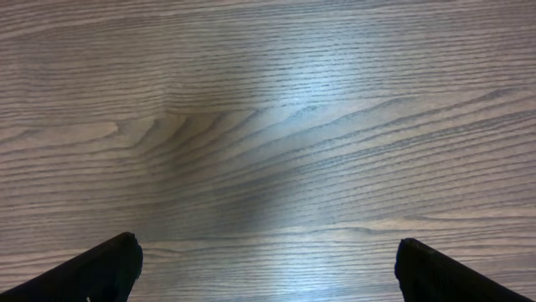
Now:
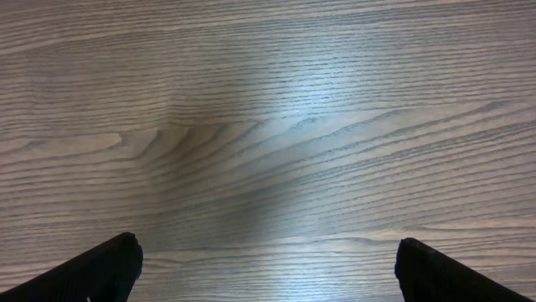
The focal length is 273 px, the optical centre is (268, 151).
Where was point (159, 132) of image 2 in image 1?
[156, 120]
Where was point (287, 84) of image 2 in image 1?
[287, 71]
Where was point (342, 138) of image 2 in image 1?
[342, 127]
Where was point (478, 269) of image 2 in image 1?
[477, 260]
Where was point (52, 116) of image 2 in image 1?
[46, 104]
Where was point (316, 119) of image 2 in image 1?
[316, 107]
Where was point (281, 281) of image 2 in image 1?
[280, 271]
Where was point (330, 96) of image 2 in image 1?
[330, 84]
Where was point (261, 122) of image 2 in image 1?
[260, 111]
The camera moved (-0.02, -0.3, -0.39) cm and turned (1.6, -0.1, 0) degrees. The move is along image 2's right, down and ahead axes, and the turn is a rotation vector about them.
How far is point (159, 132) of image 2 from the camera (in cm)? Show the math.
Match in image 1: (156, 120)
Lens distortion: small
Without the rotation = (156, 120) rotated by (-1.6, 0.1, 0) degrees = (157, 128)
Parallax in y = 128 - 132 = -4 px, too small to triangulate
Estimated depth ≈ 25.9 cm
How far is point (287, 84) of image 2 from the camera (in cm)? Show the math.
Match in image 1: (287, 71)
Lens distortion: small
Without the rotation = (287, 71) rotated by (-1.6, 0.1, 0) degrees = (287, 79)
Parallax in y = 79 - 84 = -5 px, too small to triangulate
Estimated depth ≈ 25.6 cm
